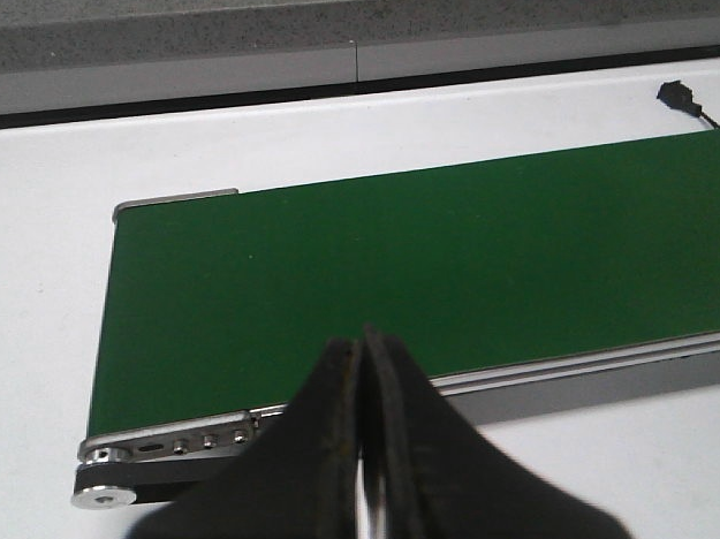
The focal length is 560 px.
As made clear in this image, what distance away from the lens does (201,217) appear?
35.5cm

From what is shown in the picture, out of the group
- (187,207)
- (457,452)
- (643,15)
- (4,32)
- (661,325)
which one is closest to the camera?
(457,452)

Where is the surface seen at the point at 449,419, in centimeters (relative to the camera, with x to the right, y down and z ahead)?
(1.3, 2.2, 8.3)

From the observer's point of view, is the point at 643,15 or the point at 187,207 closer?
the point at 187,207

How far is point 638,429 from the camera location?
1.113 ft

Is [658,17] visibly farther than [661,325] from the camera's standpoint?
Yes

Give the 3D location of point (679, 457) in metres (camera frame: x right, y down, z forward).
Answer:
(0.181, 0.107, 0.328)

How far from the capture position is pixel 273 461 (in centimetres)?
7.5

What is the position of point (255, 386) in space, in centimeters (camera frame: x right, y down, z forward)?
(-5.2, 5.8, 28.6)

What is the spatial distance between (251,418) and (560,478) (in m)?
0.177

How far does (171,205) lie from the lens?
0.361 metres

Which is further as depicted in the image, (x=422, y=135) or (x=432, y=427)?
(x=422, y=135)

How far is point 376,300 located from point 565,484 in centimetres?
14.7

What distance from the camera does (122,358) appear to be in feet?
0.975

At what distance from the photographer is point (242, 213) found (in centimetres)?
35.7

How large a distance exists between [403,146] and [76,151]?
11.32 inches

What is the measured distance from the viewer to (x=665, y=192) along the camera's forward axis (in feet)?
1.178

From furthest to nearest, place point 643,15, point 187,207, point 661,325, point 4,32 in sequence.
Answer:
1. point 643,15
2. point 4,32
3. point 187,207
4. point 661,325

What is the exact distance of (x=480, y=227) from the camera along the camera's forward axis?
0.346 meters

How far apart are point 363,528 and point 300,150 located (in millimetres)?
366

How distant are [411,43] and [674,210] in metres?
0.271

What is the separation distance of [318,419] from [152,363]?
0.768 feet

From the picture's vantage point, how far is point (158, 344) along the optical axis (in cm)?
30.1
